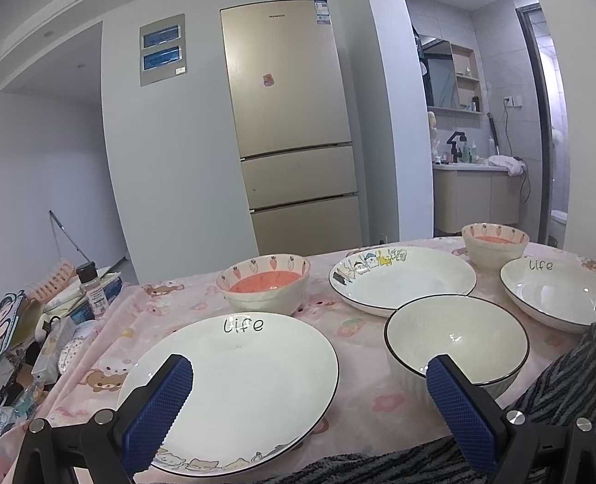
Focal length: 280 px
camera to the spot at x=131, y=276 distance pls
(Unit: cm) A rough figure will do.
~294cm
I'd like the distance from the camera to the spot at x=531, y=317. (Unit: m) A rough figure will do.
~0.25m
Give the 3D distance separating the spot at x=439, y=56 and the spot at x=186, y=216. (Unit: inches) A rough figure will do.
~86in
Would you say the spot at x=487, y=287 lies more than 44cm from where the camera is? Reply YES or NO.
NO
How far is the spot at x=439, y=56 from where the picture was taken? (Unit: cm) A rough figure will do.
~160cm
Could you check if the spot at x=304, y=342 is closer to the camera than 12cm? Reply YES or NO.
NO
